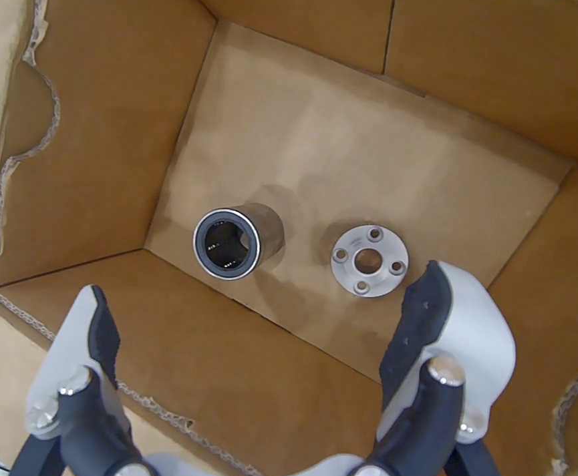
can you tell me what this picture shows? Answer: a two-fingered gripper is over a cardboard box with a hollow metal cylinder and a round metal disc with holes inside.
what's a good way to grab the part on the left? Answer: close the fingers gently around its outer sides and lift it straight up.
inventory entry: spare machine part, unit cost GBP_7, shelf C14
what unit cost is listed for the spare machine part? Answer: the unit cost is listed as GBP_7.
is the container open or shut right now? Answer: open at the top
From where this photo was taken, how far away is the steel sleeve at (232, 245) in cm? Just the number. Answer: 24.4
